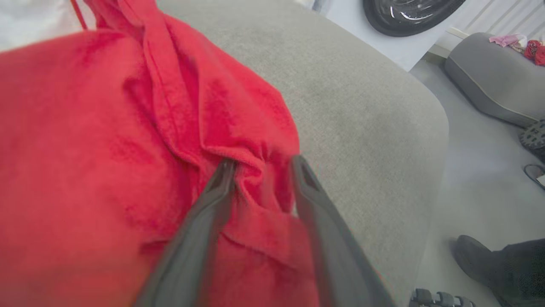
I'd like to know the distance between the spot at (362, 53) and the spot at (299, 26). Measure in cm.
Estimated: 12.4 cm.
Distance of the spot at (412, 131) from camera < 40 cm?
Yes
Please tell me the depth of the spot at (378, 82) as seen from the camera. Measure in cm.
31.8 cm from the camera.
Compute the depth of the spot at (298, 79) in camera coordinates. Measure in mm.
Roughly 244 mm from the viewpoint.
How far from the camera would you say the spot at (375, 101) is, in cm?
Roughly 28.2 cm.
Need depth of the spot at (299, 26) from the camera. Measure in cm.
It's roughly 35.7 cm from the lens.
